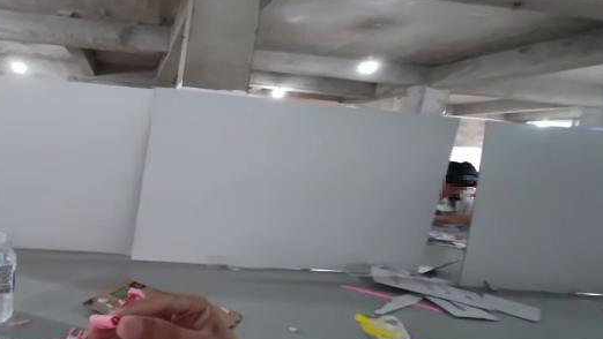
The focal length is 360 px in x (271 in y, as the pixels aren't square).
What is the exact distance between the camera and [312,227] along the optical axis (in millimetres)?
1111

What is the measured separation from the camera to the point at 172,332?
197mm

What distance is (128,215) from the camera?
888 mm

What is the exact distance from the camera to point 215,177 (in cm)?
92.5

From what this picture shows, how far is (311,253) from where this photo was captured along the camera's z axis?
1.14 metres

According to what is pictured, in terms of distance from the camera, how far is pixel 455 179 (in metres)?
3.23

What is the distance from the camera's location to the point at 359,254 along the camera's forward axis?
122.6 cm
